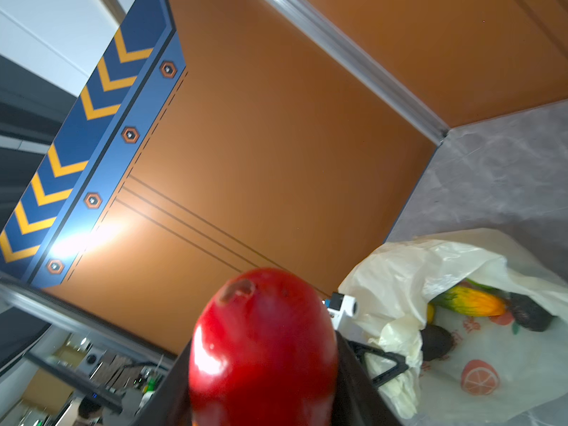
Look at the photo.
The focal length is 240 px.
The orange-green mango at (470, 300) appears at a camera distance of 0.43 metres.
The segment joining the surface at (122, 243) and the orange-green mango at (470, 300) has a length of 0.81 metres.
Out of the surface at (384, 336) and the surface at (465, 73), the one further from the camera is the surface at (465, 73).
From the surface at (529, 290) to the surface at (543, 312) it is 0.10 metres.
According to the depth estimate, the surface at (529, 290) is 0.30 metres from the camera.
